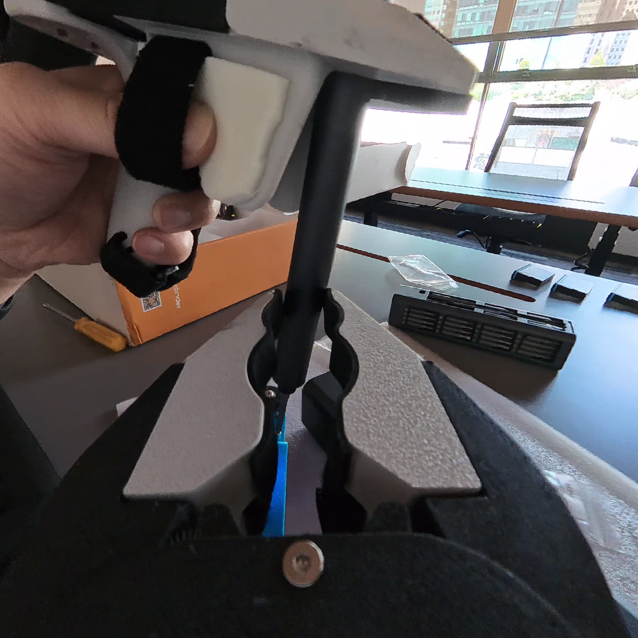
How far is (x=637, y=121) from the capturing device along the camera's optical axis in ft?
8.358

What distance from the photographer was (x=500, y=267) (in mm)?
577

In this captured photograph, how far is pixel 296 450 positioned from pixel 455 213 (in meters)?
1.389

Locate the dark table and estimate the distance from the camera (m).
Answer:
[630, 402], 0.301 m

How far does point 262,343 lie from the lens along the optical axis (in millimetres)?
102

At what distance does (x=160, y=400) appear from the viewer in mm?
81

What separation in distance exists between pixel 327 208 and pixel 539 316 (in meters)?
0.315

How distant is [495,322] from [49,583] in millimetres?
363

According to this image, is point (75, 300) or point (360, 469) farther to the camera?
point (75, 300)

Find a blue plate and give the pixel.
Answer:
[279,482]

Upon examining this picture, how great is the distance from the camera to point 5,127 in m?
0.100

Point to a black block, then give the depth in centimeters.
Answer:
(320, 398), 22.1 centimeters

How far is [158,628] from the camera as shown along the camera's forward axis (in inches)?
1.68

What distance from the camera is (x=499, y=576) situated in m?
0.049

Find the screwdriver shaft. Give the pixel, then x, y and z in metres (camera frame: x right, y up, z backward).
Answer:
(320, 203), at (0.000, 0.040, -0.119)

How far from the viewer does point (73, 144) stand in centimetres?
10.5

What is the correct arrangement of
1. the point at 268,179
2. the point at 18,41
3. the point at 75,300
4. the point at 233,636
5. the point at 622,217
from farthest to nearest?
1. the point at 622,217
2. the point at 75,300
3. the point at 18,41
4. the point at 268,179
5. the point at 233,636

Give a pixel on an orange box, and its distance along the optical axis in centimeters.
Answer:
(218, 274), 38.3 centimeters

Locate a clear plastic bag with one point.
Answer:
(422, 269)

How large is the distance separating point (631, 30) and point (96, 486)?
12.167 ft

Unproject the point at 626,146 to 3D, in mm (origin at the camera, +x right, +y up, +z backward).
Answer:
(2268, 1279, -2637)

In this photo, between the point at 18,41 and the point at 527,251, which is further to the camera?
the point at 527,251

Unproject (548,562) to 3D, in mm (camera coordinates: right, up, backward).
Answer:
(36, -38, -54)
